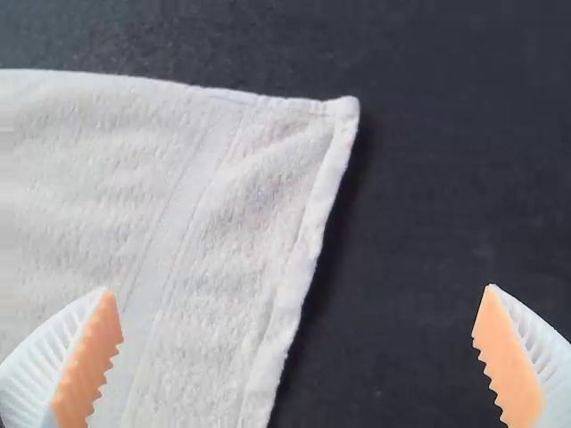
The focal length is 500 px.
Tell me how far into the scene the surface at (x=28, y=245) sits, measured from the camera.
About 25.7 centimeters from the camera.
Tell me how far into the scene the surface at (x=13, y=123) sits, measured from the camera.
About 30.1 centimeters from the camera.
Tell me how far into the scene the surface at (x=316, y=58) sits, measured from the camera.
About 31.2 centimeters from the camera.
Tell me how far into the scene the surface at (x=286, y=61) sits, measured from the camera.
About 31.1 centimeters from the camera.
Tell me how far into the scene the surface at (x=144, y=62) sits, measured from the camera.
About 32.0 centimeters from the camera.
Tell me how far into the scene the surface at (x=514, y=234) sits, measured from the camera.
About 24.8 centimeters from the camera.
